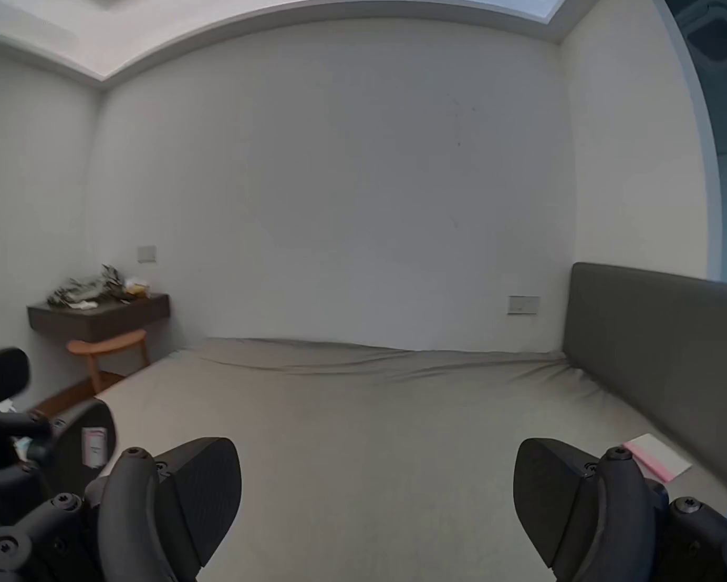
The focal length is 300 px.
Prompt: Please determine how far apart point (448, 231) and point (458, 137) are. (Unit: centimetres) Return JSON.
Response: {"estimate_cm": 48}

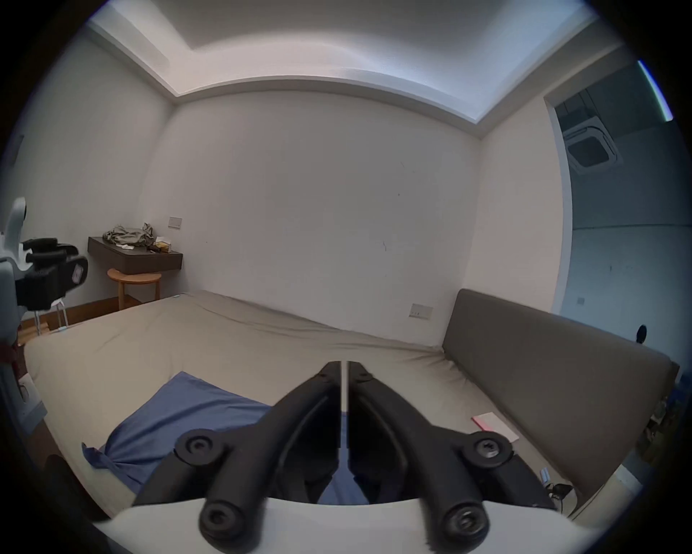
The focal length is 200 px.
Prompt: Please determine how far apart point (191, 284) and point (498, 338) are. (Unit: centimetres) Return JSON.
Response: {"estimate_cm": 222}

